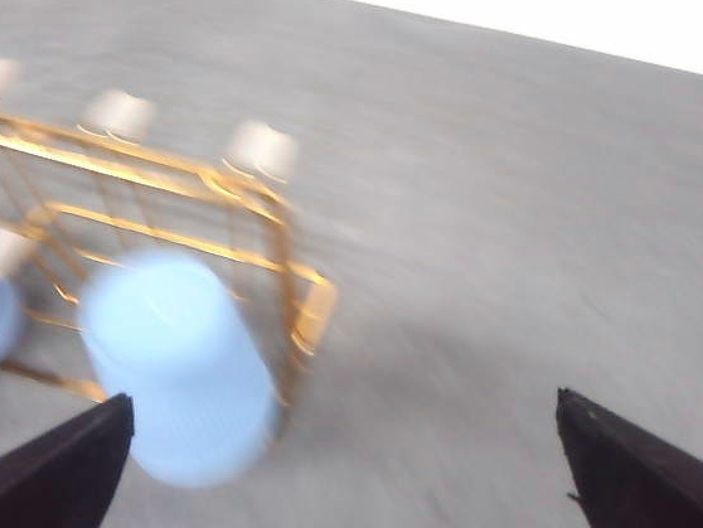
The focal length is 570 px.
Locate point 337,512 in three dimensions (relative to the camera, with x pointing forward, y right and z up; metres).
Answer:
(0.325, -0.008, -0.142)

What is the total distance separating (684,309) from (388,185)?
0.229 metres

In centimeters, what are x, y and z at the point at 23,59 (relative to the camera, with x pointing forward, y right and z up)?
(52.7, -30.2, 18.8)

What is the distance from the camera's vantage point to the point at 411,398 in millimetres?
362

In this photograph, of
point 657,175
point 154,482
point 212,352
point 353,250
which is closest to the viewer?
point 212,352

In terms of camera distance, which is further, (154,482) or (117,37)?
(117,37)

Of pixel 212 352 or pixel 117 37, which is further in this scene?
pixel 117 37

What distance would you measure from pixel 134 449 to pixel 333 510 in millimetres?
243

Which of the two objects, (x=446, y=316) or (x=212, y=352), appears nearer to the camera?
(x=212, y=352)

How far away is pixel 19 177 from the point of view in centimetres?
45.2

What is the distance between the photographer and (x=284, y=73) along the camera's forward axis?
1.719 feet

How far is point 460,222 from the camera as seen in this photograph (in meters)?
0.438

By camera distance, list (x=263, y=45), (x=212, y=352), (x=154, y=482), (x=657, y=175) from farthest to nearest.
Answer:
(x=263, y=45)
(x=657, y=175)
(x=154, y=482)
(x=212, y=352)

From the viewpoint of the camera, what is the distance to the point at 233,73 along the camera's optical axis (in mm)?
522

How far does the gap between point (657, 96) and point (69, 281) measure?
51.1cm

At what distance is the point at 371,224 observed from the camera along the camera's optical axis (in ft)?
1.425

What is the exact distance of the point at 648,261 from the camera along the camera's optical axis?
0.421 m

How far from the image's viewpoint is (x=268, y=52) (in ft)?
1.768

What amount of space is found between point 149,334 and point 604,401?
0.936ft

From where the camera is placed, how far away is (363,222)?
1.430 feet

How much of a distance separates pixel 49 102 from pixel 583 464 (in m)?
0.529

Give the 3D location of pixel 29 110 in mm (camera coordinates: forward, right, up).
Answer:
(492, -277, 132)

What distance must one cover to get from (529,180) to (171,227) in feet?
0.928
